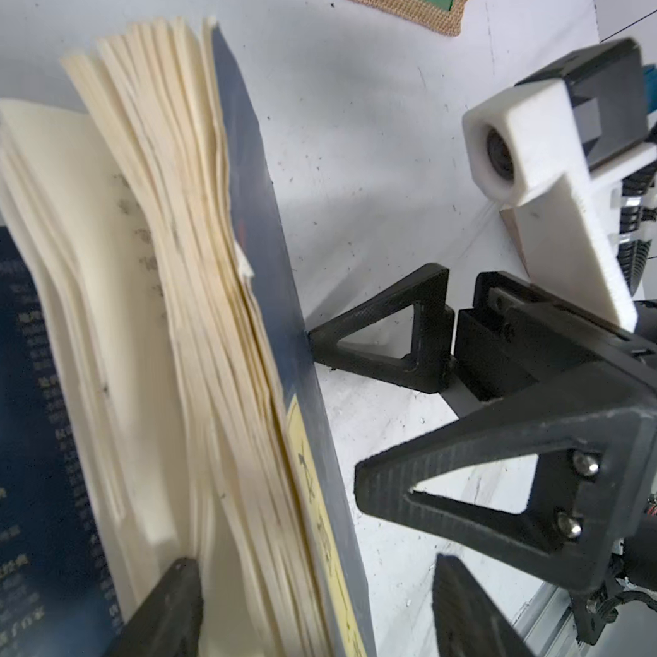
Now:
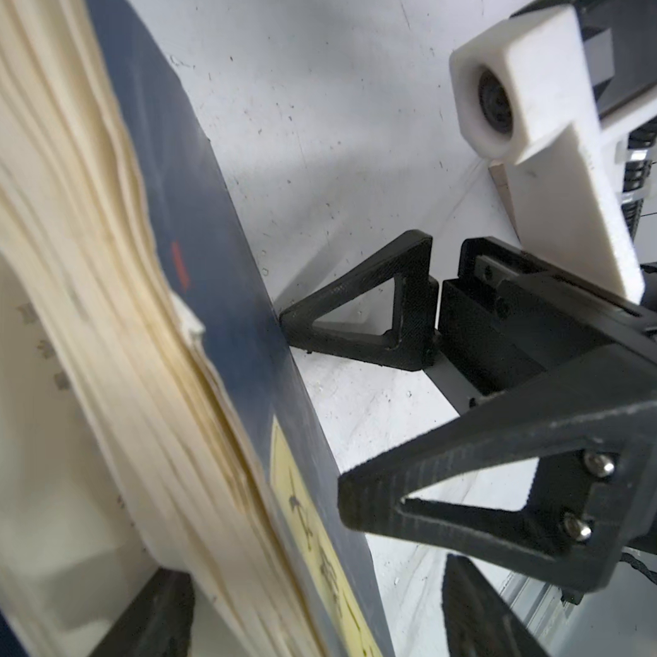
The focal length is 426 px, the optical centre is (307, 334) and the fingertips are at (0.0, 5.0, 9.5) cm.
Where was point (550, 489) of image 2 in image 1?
[545, 493]
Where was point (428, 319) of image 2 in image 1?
[445, 345]
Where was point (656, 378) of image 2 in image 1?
[633, 388]
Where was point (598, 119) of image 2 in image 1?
[588, 170]
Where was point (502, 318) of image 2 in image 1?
[508, 341]
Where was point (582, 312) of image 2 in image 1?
[578, 335]
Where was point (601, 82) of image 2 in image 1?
[590, 141]
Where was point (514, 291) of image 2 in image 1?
[519, 317]
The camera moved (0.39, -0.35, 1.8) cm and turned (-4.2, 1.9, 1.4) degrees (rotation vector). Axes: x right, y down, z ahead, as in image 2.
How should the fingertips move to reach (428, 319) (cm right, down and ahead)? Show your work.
Same point in image 1: (445, 345)
Lens distortion: small
Corrected for the turn = (445, 345) rotated by (4.2, -1.9, -1.4) degrees = (430, 311)
Shift in y = 311 - 319 = -8 px, too small to triangulate
Depth: about 20.9 cm
Right of the camera = (x - centre x) * depth / focal length = (428 - 307) * 20.9 / 426 = 5.9 cm
Down from the camera = (y - centre y) * depth / focal length = (319 - 334) * 20.9 / 426 = -0.7 cm
Offset = (right, down, depth) - fingertips = (5.9, -0.7, 20.9) - (0.0, 5.0, 9.5) = (5.9, -5.7, 11.4) cm
Between the fingers? no
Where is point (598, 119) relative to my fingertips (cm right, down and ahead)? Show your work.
Same point in image 1: (588, 170)
Lens distortion: small
Corrected for the turn = (588, 170) rotated by (4.2, -1.9, -1.4) degrees = (572, 130)
Shift in x = 572 - 598 = -26 px
Pixels from centre = 572 - 307 = 265 px
Depth = (focal length * move right - pixels from centre * move ahead) / shift = (426 * 0.39 - 265 * 1.8) / (-26) = (166.14 - 477) / (-26) = -310.86 / (-26) = 12.0 cm
Right of the camera: about 8.2 cm
Down from the camera: about -5.7 cm
Offset = (right, down, depth) - fingertips = (8.2, -5.7, 12.0) - (0.0, 5.0, 9.5) = (8.2, -10.7, 2.5) cm
Between the fingers? no
